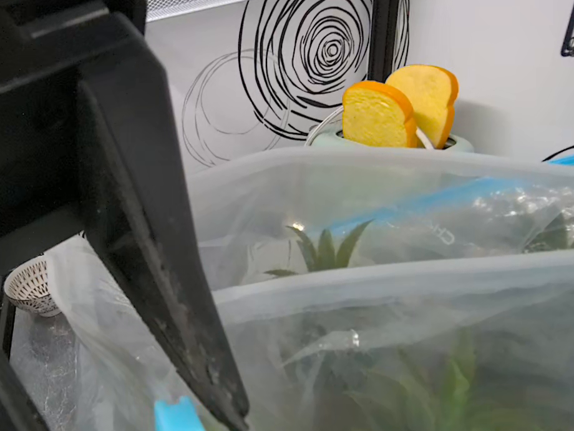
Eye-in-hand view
### What is the true 3D distance from pixel x=325, y=95 to pixel x=81, y=46?
[A] 21 cm [B] 32 cm [C] 50 cm [D] 78 cm
D

### i need the depth for pixel x=13, y=395
[A] 22 cm [B] 6 cm [C] 12 cm
B

### Can you tell how far pixel x=81, y=46 is from the camera?
[A] 16 cm [B] 60 cm [C] 8 cm [D] 31 cm
C

### Depth to pixel x=221, y=155, please.
[A] 24 cm [B] 78 cm [C] 53 cm [D] 36 cm
B

